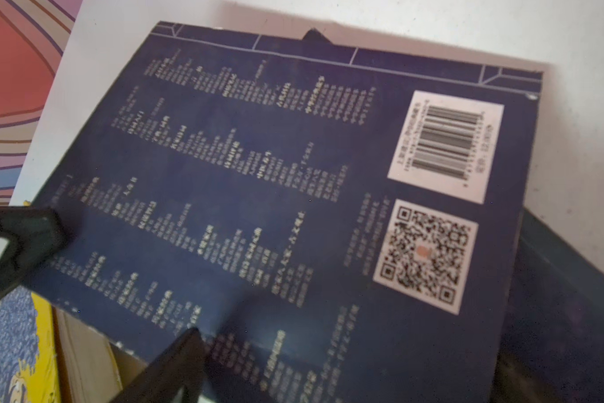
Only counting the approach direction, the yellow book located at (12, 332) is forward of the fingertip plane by 8.4 cm.
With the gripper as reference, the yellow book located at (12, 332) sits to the left.
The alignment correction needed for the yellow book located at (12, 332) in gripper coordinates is 24.2 cm to the left and 10.9 cm down.
